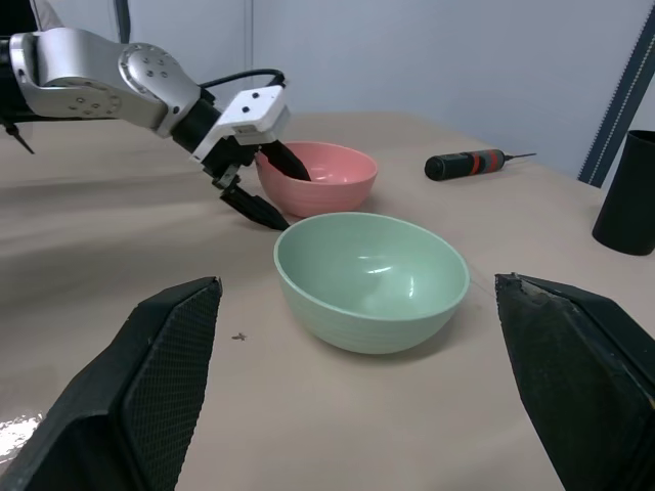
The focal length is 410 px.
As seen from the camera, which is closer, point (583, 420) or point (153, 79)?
point (583, 420)

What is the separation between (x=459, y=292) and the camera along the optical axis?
263 mm

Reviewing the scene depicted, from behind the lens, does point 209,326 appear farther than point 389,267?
No

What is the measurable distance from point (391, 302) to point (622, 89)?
763mm

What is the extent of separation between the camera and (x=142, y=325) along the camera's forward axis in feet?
0.23

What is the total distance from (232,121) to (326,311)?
0.626 feet

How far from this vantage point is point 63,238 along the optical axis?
0.36 m

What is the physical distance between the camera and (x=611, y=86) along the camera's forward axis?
0.79 metres

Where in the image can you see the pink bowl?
(318, 176)

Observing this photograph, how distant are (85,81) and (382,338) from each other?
283 mm

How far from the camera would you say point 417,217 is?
455 mm

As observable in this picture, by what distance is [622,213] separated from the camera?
414 millimetres

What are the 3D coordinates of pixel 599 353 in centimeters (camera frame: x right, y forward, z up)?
(4.4, 6.4, -1.7)

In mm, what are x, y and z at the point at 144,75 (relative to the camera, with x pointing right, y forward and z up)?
(-145, 326, 138)

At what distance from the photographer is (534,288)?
84mm

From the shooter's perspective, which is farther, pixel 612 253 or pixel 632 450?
pixel 612 253

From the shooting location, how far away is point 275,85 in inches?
13.64

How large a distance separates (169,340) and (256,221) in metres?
0.33
